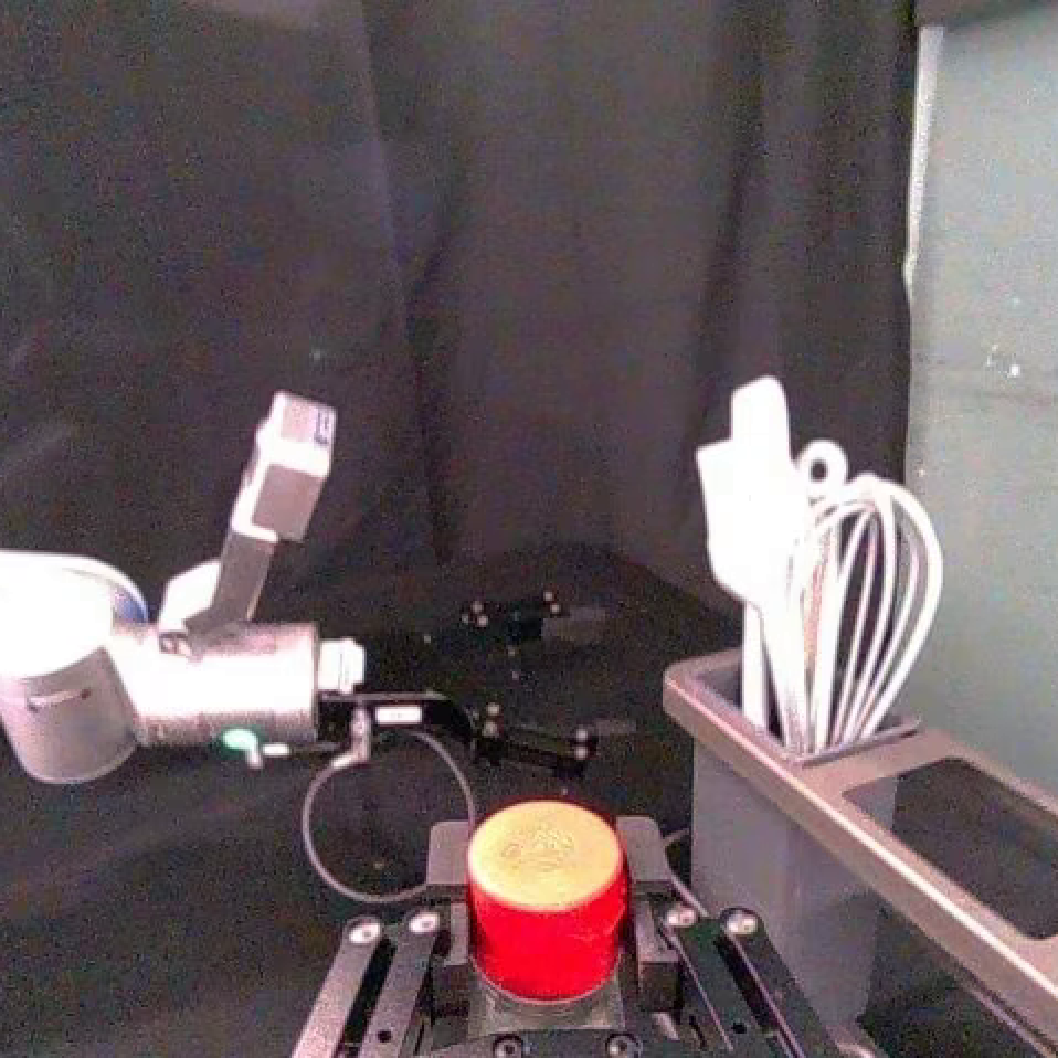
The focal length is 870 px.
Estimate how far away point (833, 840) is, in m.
0.240
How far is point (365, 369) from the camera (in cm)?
79.6
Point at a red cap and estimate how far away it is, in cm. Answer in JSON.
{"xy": [546, 893], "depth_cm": 11.4}
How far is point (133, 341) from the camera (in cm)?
73.6
